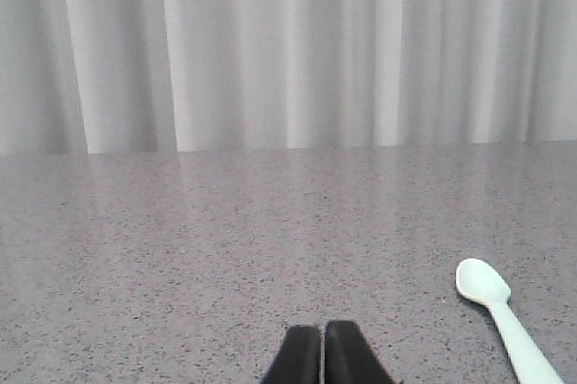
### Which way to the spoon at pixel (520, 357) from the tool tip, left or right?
I'd say right.

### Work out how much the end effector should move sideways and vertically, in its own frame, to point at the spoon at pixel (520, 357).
Move 10.8 cm right and 11.1 cm down.

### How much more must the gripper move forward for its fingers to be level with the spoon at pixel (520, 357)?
That'd be 15.6 cm.

